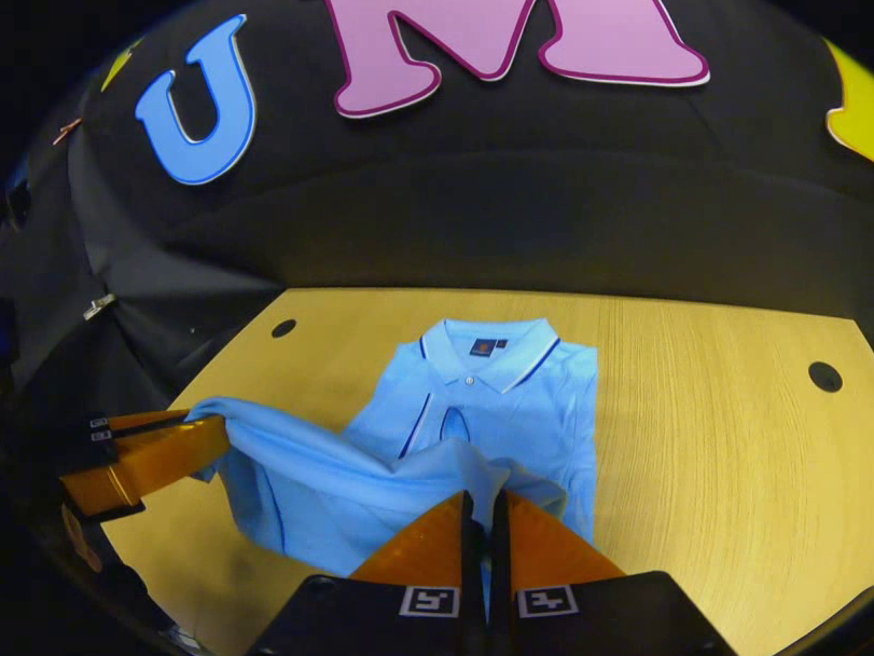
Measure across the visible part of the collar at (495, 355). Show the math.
Physical span: about 15.3 cm
Edge pixels: (423, 356), (548, 355)
Span in the image = sqrt((548 - 423)^2 + (356 - 355)^2) = 125 px
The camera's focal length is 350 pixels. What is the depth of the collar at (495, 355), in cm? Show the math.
Distance from the camera = focal length * physical span / span in the image = 350 * 15.3 / 125 = 42.8 cm
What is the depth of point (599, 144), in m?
0.264
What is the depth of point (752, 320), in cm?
36.6
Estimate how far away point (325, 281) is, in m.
0.606
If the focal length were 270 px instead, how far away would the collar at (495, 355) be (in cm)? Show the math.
Distance from the camera = focal length * physical span / span in the image = 270 * 15.3 / 125 = 33.0 cm
